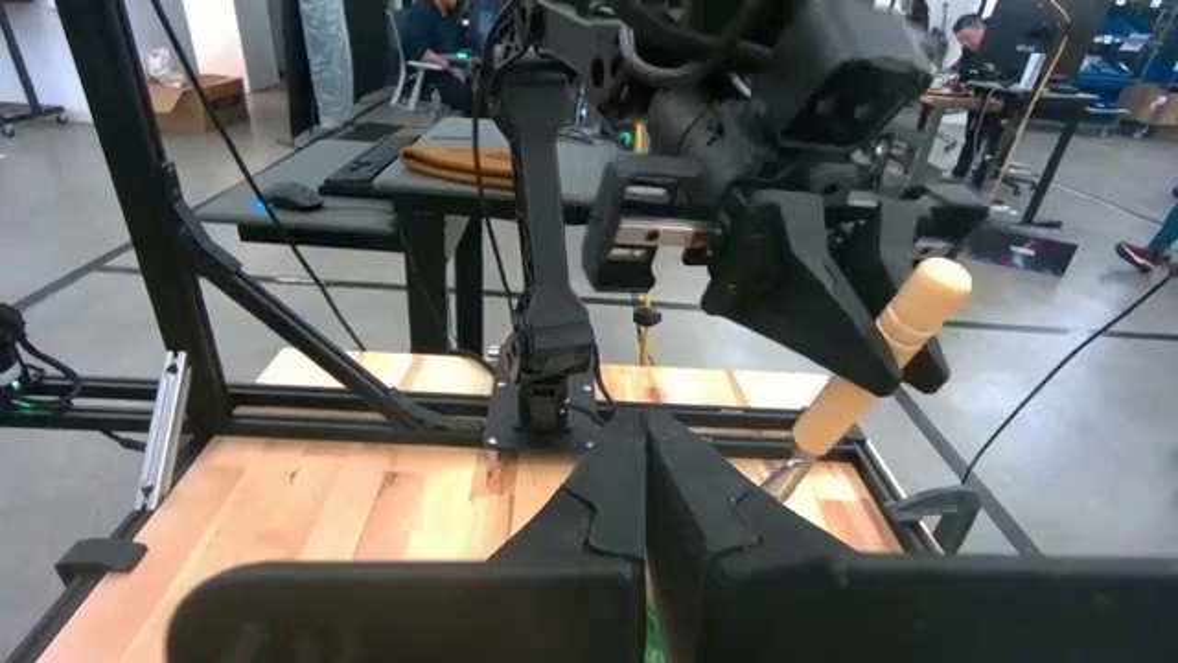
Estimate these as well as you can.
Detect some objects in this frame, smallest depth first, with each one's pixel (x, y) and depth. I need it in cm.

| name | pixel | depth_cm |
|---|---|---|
| brown folded cloth | [446, 162] | 104.6 |
| gray desk | [343, 221] | 106.9 |
| black computer mouse | [284, 196] | 108.9 |
| black keyboard | [356, 177] | 117.7 |
| gray desk | [1074, 105] | 399.9 |
| computer monitor | [1018, 34] | 406.6 |
| cardboard box | [177, 111] | 497.4 |
| cardboard box | [1149, 104] | 562.8 |

